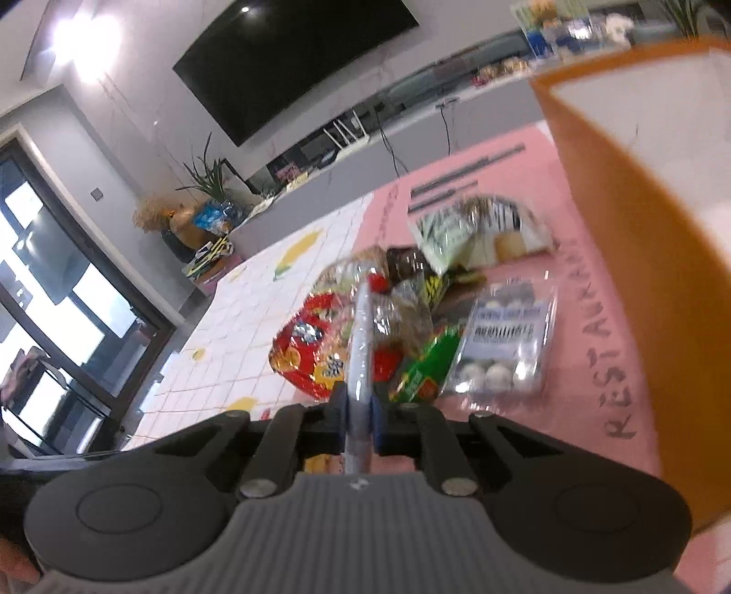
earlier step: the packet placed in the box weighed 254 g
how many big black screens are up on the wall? just one
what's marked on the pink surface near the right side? dark capital lettering
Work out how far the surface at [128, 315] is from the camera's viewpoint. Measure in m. 2.394 metres.
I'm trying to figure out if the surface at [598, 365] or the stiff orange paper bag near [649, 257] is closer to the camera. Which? The stiff orange paper bag near [649, 257].
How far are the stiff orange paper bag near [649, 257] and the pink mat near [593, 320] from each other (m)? 0.090 metres.
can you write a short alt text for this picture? a black gripper in front of a pile of shiny snack-like packets on a table, with a tilted view of the room behind.
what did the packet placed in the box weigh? it weighed 254 g.
